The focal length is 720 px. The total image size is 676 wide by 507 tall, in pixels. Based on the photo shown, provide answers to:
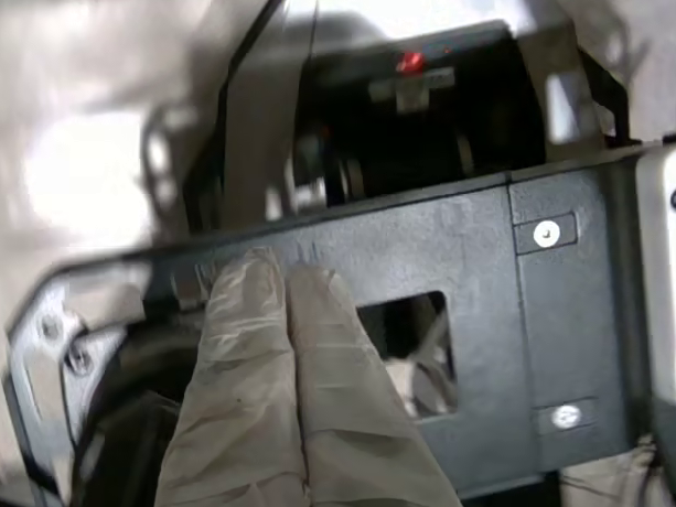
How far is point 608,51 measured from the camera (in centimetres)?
119.6

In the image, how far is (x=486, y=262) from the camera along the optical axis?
0.350 m

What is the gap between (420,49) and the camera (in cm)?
90.5

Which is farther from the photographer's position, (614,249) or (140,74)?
(140,74)

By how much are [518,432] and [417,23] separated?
0.637 metres

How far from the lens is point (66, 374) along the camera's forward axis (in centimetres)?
30.6

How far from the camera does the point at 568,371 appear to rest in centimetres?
36.9

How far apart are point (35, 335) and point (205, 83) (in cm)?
82.6

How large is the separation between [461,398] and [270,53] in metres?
0.615

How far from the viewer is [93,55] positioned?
1030mm

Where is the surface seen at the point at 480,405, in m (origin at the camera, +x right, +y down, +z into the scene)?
(0.068, 0.075, 0.364)

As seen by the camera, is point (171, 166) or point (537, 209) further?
point (171, 166)

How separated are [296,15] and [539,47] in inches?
11.71

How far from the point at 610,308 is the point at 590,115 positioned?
64.7cm

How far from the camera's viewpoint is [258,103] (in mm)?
892

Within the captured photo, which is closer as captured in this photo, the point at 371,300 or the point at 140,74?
the point at 371,300

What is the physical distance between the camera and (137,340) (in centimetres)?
30.7

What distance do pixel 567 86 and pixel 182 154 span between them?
1.737 ft

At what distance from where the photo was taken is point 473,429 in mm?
366

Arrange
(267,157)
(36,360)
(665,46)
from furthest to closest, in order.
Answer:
(665,46), (267,157), (36,360)

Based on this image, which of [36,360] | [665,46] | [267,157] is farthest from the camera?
[665,46]

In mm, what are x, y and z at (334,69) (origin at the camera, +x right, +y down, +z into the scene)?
(-8, -218, 895)

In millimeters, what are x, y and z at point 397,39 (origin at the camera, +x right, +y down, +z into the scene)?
(65, -250, 896)
